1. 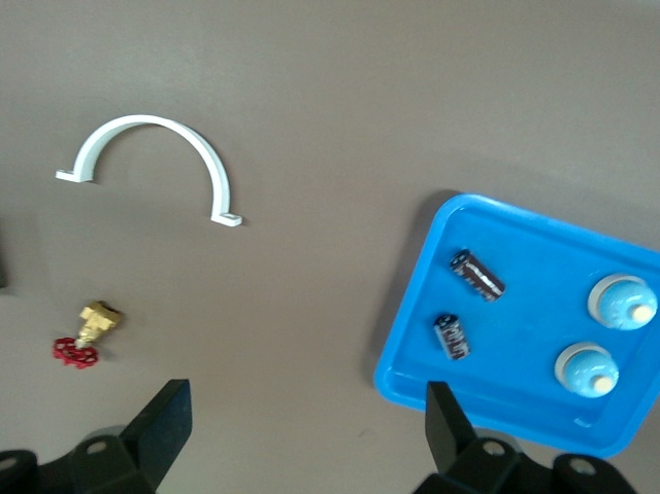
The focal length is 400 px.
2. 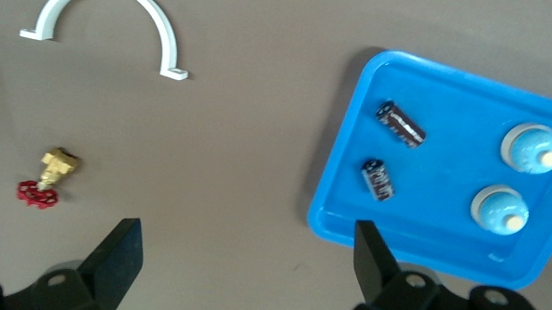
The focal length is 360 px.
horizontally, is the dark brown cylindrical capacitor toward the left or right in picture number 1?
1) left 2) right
2
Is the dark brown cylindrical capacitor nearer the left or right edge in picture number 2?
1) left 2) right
2
